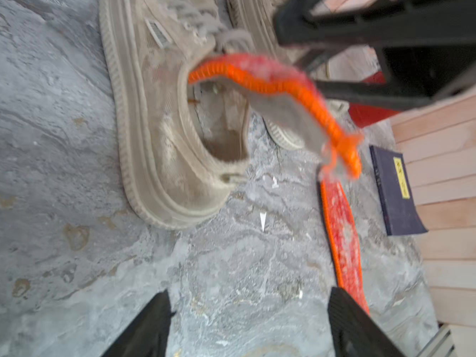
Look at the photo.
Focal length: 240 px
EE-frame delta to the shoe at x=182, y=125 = Left 1.6 inches; up 1.7 inches; forward 2.9 inches.
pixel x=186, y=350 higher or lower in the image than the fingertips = Lower.
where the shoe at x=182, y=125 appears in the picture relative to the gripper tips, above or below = Above.
